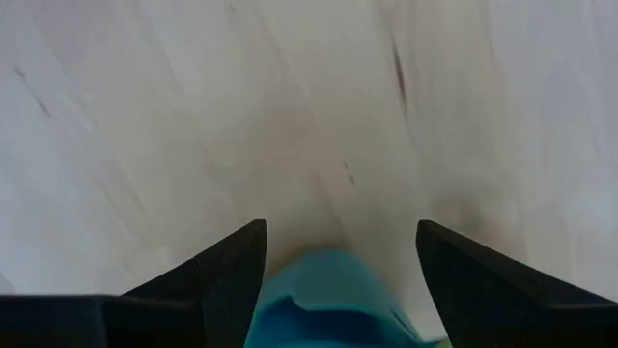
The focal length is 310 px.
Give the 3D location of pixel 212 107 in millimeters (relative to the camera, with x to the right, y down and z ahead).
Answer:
(-48, -34, 152)

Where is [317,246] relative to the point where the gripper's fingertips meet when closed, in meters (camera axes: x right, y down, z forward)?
(-0.007, 0.020, 0.066)

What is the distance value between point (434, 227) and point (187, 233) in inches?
5.15

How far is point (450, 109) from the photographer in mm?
155

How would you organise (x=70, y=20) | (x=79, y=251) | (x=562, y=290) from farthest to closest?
(x=79, y=251), (x=70, y=20), (x=562, y=290)

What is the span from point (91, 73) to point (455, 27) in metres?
0.172

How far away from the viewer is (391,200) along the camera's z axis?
168mm

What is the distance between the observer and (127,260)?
0.176 metres

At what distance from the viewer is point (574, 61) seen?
0.149 meters

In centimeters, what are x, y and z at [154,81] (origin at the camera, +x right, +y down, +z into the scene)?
(-7.5, -4.5, 14.8)

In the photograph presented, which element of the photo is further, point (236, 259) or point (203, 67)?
point (203, 67)

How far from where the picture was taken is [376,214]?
170mm

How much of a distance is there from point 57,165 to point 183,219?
6.9 cm

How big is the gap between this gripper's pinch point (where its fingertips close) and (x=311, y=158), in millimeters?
60

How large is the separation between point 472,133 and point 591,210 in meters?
0.086

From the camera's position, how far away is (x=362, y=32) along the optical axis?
0.144 m

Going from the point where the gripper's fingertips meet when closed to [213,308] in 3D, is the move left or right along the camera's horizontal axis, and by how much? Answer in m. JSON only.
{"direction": "left", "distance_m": 0.030}

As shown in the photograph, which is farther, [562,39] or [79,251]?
[79,251]

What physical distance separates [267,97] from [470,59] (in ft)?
0.324

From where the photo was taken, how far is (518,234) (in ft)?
0.578

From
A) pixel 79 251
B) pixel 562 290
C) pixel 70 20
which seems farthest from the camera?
pixel 79 251

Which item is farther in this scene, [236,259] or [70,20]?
[70,20]

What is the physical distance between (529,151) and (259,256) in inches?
5.94

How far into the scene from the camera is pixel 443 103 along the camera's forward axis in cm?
15.4

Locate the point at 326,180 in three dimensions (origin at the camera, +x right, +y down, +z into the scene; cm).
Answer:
(0.8, 0.2, 16.4)

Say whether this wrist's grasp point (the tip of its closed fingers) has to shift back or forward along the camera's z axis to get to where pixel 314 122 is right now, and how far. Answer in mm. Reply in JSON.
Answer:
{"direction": "forward", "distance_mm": 46}

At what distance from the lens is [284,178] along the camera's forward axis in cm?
16.4
